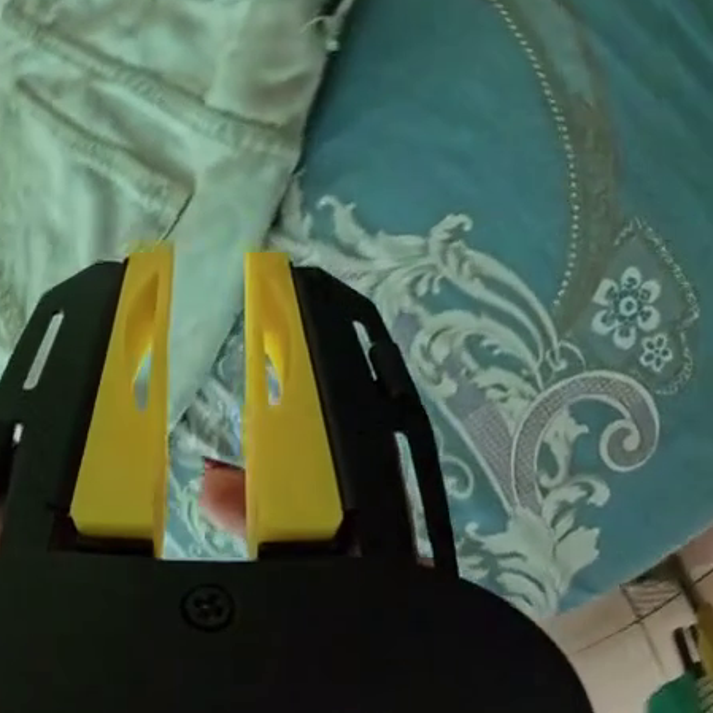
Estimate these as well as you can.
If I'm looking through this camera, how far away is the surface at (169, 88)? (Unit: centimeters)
About 23.1 centimeters
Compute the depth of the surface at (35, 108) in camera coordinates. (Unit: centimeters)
About 25.5 centimeters
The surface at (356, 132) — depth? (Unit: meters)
About 0.232 meters
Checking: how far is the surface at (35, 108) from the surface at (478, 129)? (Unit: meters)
About 0.342 meters
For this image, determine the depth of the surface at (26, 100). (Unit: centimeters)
About 25.5 centimeters
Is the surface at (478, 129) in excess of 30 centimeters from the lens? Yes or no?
No
